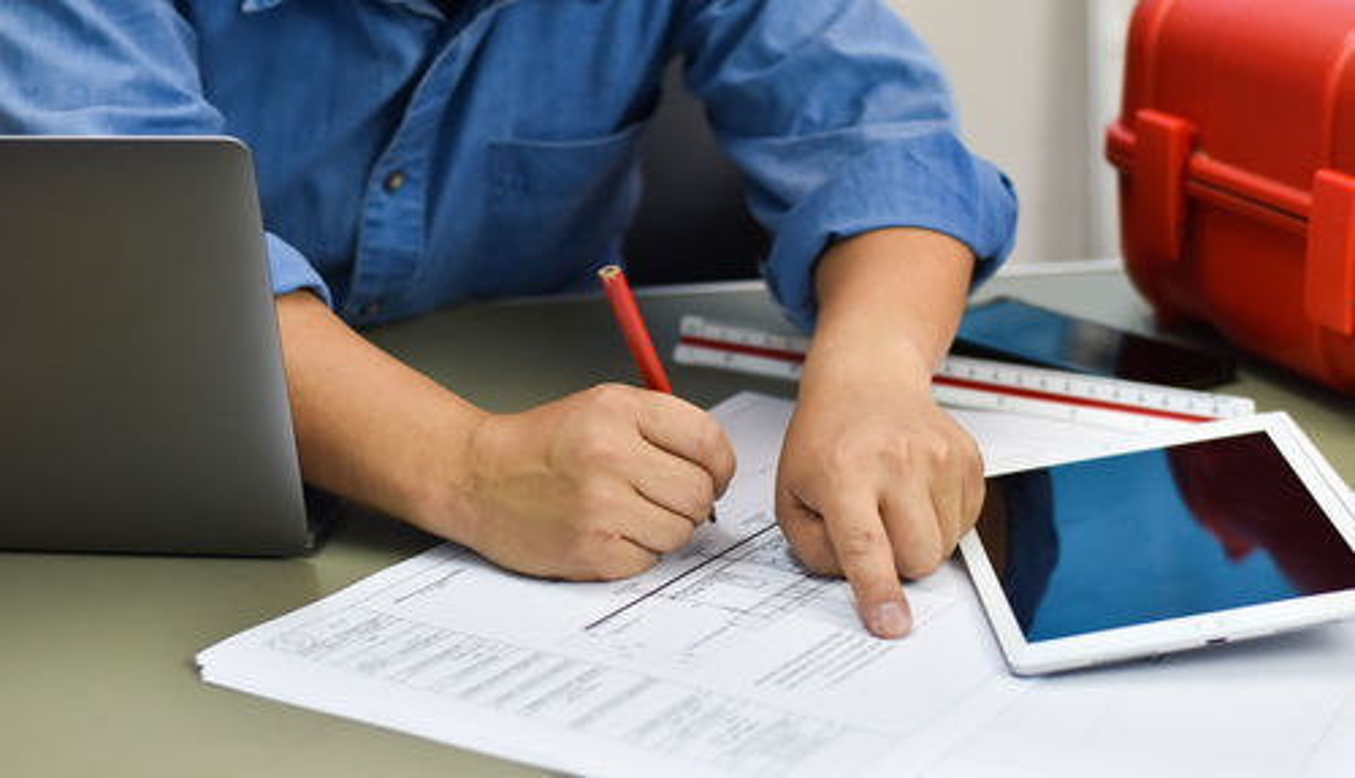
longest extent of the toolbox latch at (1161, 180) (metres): 0.079
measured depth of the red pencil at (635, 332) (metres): 1.009
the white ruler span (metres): 0.293
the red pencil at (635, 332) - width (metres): 0.009
